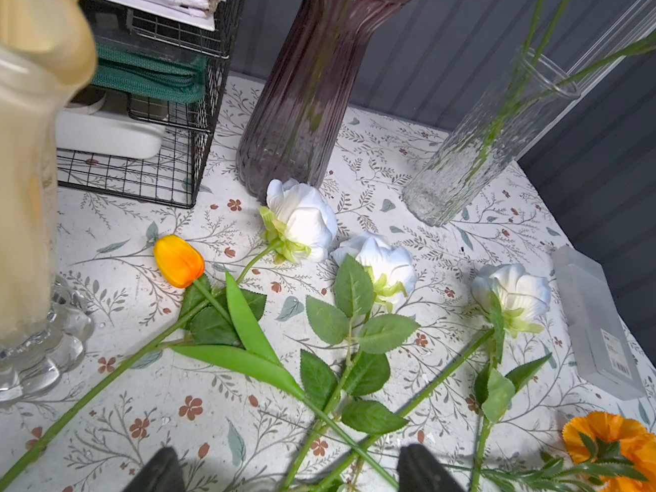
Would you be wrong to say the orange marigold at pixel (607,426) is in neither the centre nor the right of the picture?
Yes
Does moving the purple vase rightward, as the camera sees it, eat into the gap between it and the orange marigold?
Yes
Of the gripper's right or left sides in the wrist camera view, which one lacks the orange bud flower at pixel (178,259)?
Right
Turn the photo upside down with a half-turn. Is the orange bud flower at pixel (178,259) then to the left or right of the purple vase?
Right
